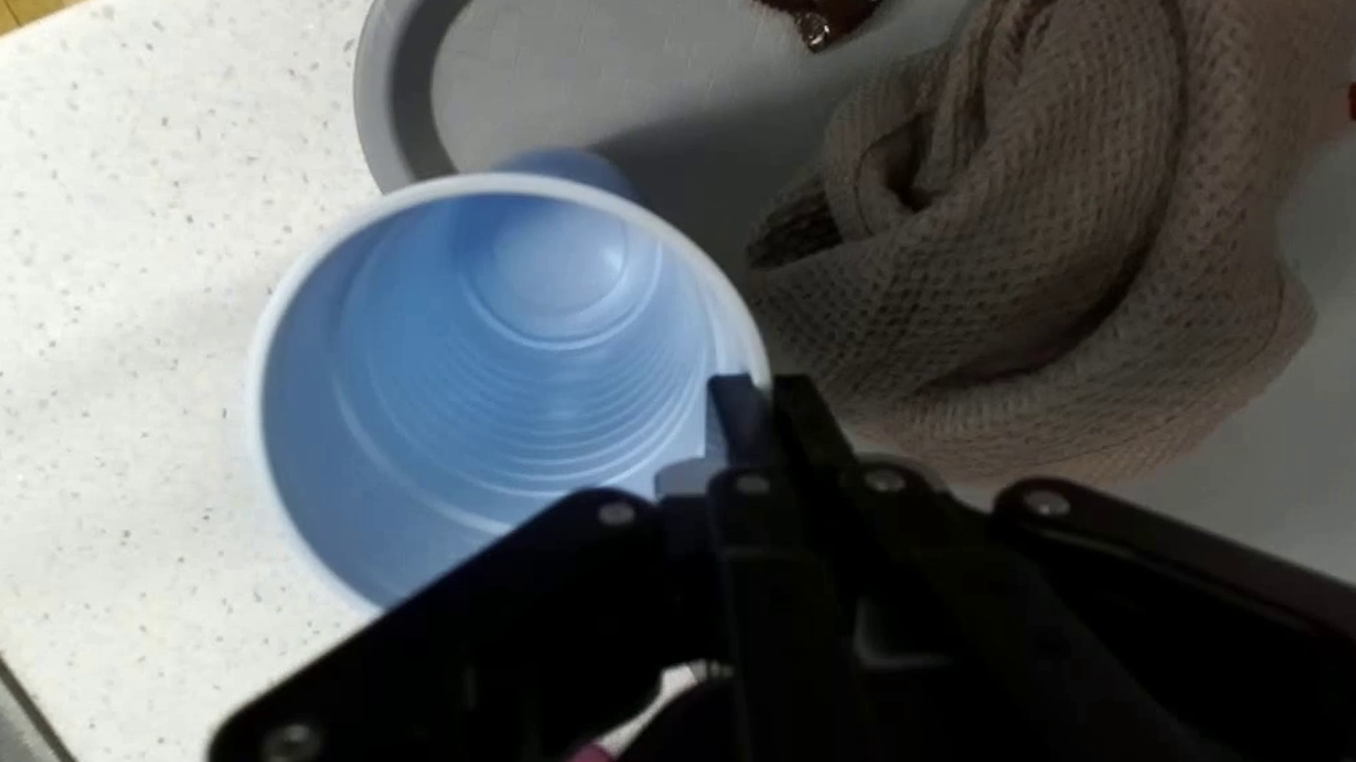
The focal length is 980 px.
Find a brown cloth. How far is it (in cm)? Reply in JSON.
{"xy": [1060, 240], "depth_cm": 23.2}
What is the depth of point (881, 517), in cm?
11.7
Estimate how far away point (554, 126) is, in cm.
30.3
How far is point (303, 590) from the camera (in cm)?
36.8
